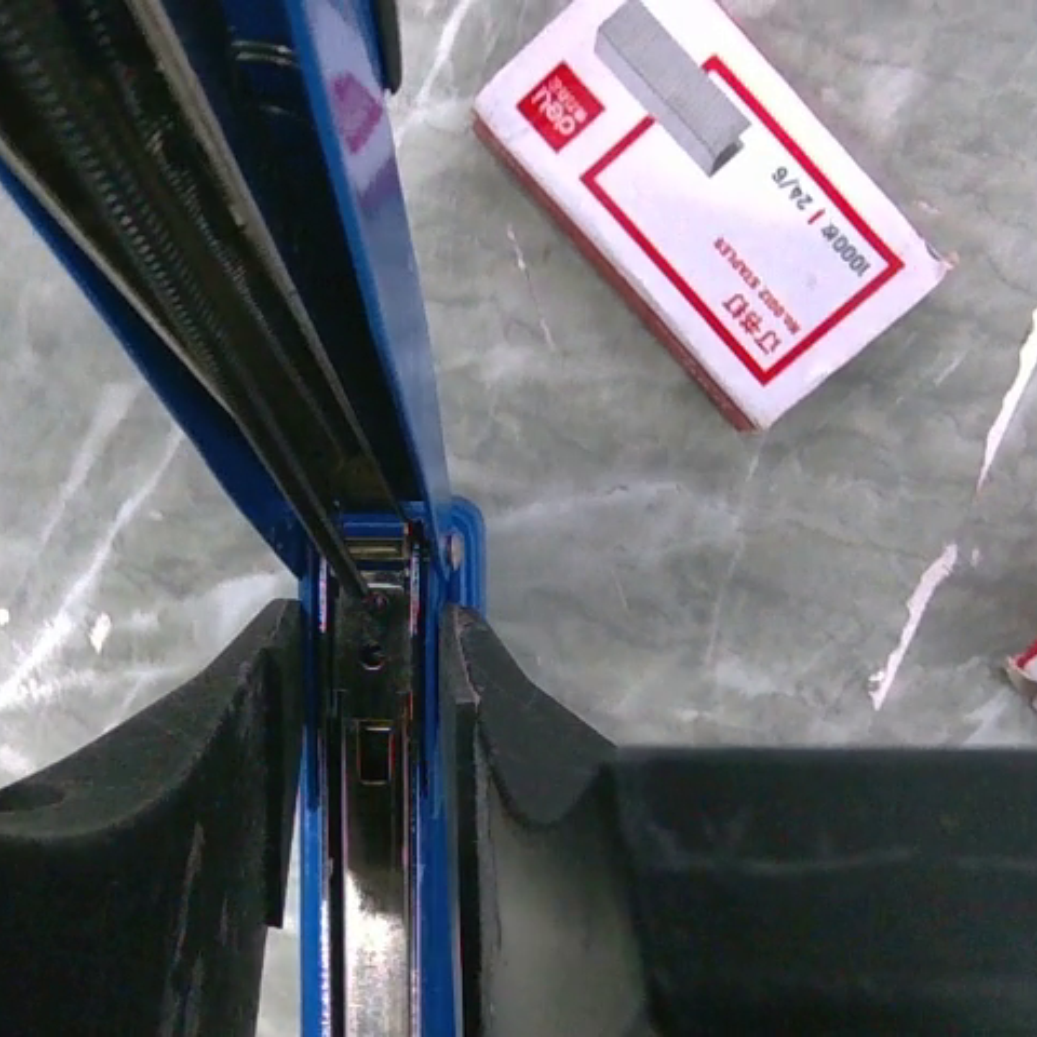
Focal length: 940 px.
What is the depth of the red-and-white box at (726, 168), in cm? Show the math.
Actual size ≈ 3.8 cm
Endpoints: (607, 274), (802, 102)
Apparent size = √((802 − 607)² + (274 − 102)²) = 260 px
Depth = focal length × actual size / apparent size = 940 × 3.8 / 260 = 13.7 cm
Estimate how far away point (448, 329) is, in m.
0.164
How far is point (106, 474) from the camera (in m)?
0.175
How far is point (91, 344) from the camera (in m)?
0.172
